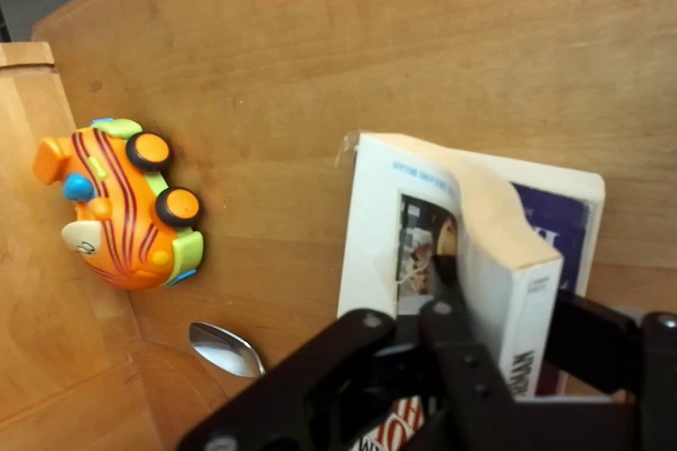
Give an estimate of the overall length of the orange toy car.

close to 11.6 centimetres

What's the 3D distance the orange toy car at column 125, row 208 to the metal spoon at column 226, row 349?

About 12.0 centimetres, straight-line.

